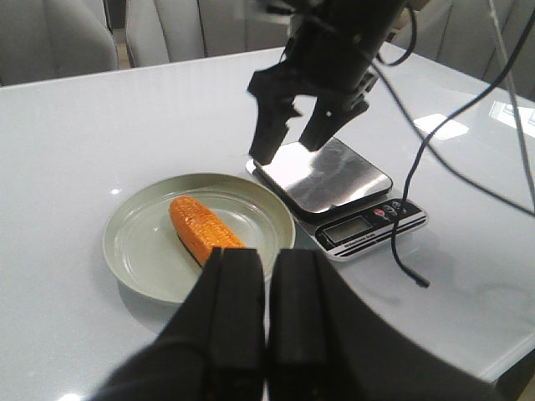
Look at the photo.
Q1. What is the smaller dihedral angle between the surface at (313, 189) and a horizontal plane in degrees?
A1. 1

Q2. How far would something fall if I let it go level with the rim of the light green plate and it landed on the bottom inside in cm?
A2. 2

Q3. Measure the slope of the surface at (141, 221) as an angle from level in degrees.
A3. 19

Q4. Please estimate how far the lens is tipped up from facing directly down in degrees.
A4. 52

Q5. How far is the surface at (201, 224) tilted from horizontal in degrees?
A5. 8

